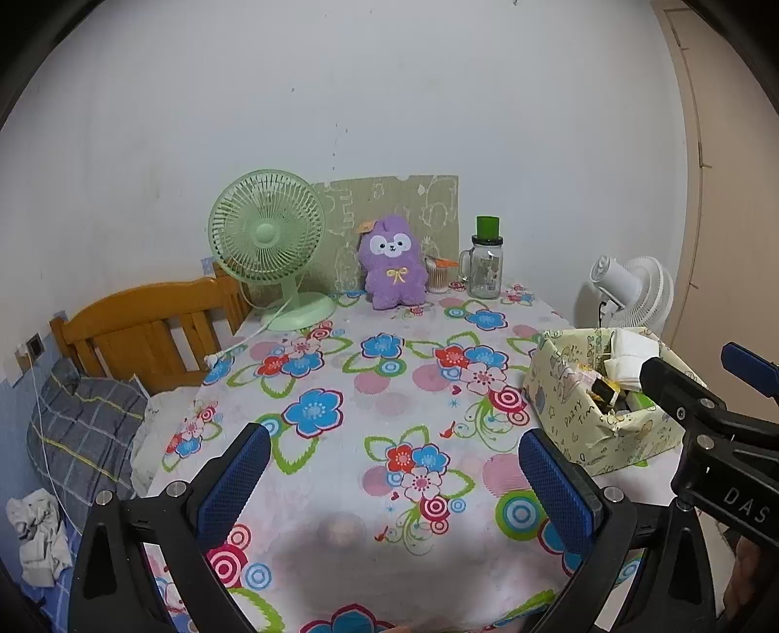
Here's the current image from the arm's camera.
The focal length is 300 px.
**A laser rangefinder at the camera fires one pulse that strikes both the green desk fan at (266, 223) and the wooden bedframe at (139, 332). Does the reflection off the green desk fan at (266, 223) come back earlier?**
Yes.

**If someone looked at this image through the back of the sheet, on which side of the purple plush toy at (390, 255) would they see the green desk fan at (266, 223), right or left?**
Right.

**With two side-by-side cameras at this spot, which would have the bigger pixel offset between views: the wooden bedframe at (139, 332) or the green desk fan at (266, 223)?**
The green desk fan.

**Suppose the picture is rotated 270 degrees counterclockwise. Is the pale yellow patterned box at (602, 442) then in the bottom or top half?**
Bottom.

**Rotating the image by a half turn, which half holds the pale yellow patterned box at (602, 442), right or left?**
Left.

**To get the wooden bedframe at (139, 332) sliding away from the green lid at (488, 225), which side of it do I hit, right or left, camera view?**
Right.

